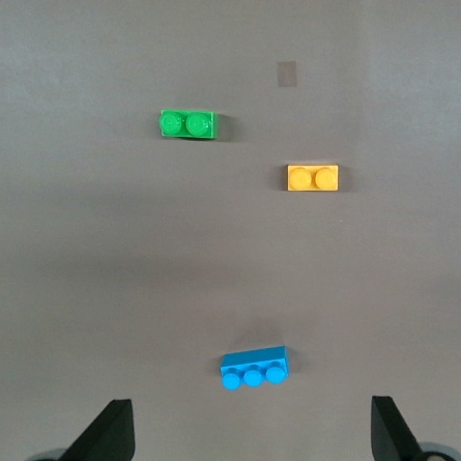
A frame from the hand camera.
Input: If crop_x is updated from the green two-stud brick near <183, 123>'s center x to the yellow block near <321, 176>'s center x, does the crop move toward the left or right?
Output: right
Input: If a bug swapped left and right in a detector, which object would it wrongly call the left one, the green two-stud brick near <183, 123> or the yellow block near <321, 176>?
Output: the yellow block
